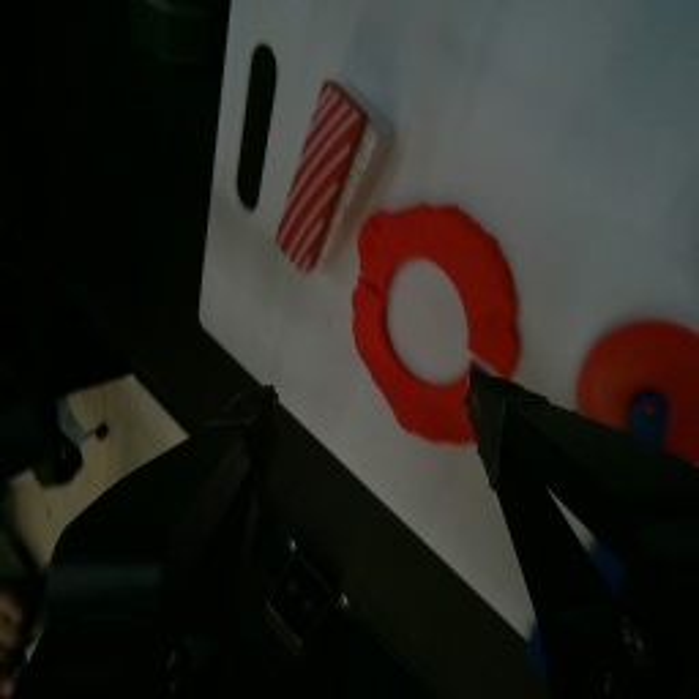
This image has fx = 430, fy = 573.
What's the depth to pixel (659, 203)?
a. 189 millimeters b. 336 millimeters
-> a. 189 millimeters
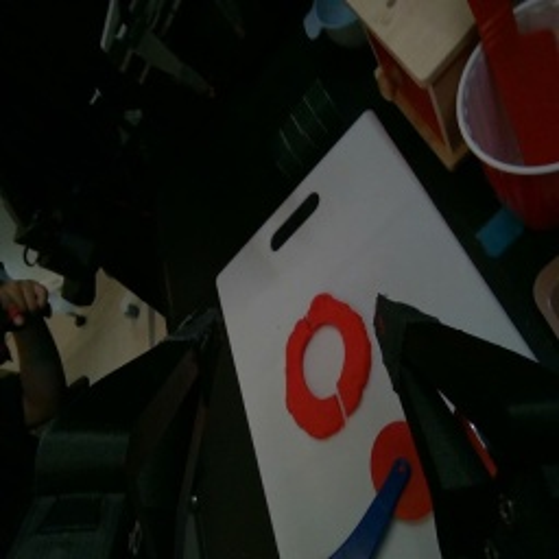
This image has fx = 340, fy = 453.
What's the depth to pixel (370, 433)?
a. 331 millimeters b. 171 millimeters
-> a. 331 millimeters
